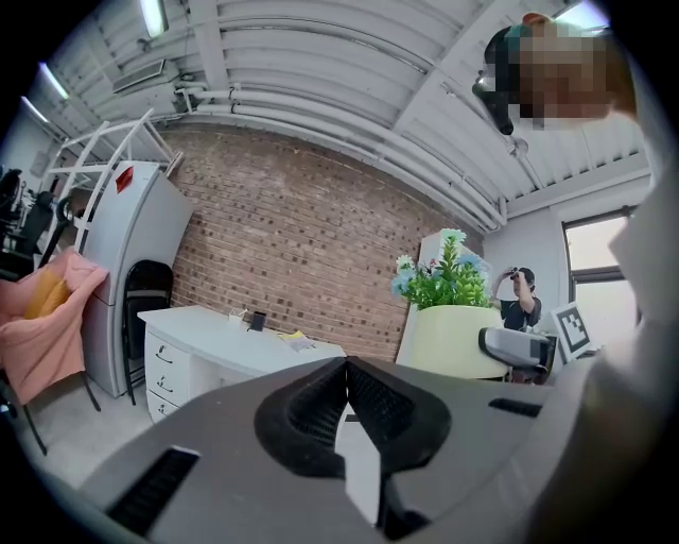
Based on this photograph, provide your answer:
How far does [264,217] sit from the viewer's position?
0.72 metres

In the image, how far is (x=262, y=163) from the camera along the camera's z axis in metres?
0.73

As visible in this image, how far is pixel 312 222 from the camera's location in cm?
78.5

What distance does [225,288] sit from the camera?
655mm

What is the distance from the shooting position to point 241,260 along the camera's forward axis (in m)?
0.68

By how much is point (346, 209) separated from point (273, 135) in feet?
2.18

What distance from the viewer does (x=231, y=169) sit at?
0.68 meters

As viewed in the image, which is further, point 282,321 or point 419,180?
point 419,180

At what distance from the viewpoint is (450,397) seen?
1.87 inches

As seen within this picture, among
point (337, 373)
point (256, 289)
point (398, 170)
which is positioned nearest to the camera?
point (337, 373)

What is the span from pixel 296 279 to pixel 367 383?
2.305ft

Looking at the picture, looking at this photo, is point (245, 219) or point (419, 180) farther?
point (419, 180)

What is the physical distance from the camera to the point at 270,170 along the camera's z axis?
2.424 ft

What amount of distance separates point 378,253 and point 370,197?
34.2cm

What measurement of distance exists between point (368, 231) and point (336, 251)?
0.22 m

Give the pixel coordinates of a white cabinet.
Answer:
(149, 250)

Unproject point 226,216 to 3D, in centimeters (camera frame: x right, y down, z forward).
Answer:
(-56.8, -28.1, 67.0)

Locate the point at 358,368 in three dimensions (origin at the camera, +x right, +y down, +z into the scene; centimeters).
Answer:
(1.1, 6.2, 9.5)

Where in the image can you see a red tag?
(124, 177)
